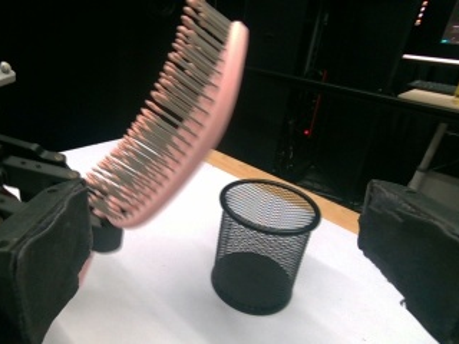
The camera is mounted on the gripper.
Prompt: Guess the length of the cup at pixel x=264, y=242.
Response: 12.5 centimetres

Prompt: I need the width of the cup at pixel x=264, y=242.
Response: 7.3 centimetres

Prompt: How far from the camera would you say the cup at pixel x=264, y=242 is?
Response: 25.2 centimetres

